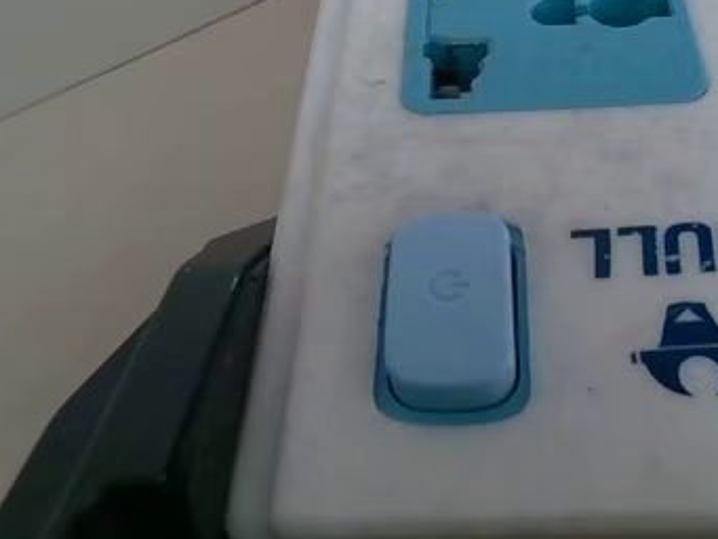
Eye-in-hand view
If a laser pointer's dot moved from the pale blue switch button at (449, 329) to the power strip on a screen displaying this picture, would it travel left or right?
right
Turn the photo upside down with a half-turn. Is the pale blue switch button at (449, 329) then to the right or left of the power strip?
right
